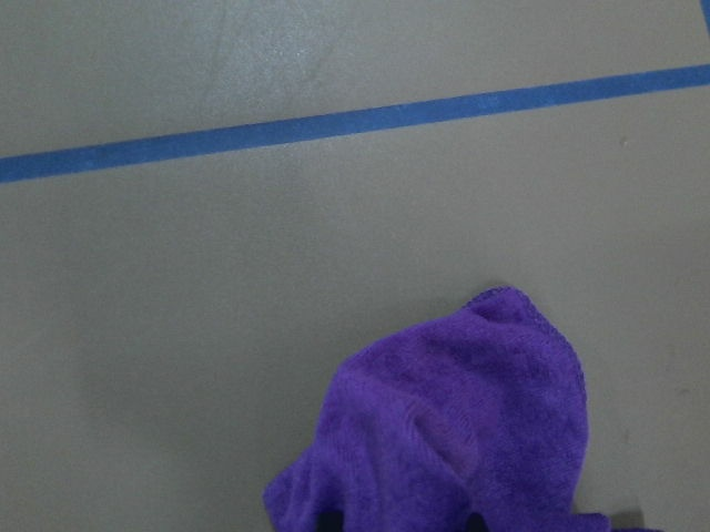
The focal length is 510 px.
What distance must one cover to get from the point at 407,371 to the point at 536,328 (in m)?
0.058

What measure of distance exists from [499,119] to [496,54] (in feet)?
0.099

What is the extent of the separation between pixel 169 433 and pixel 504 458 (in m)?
0.125

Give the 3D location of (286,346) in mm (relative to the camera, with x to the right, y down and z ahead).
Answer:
(-28, 33, 203)

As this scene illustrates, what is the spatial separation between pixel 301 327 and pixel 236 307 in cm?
2.7

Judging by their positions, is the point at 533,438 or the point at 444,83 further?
the point at 444,83

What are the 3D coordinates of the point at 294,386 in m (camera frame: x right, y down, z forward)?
(-0.024, 0.048, 0.202)

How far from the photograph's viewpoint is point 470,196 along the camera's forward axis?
0.220 meters

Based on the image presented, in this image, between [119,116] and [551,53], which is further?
[551,53]

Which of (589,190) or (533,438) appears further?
(589,190)

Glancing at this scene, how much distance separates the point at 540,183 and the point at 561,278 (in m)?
0.043

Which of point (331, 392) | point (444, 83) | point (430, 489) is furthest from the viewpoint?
point (444, 83)

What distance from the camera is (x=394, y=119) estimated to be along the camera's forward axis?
0.220 meters

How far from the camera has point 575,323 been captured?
0.218 metres

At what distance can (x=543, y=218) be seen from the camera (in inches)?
8.76

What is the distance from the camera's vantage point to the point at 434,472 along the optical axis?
0.503 feet

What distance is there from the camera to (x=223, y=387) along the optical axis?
19.9 centimetres

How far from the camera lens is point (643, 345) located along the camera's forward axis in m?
0.221

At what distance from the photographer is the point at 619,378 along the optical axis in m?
0.218

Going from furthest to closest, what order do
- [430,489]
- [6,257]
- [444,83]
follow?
[444,83], [6,257], [430,489]

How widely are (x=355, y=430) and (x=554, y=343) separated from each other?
0.283 ft

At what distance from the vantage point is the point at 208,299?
0.202m

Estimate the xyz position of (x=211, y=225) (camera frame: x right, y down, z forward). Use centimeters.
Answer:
(-5.8, -1.6, 20.6)
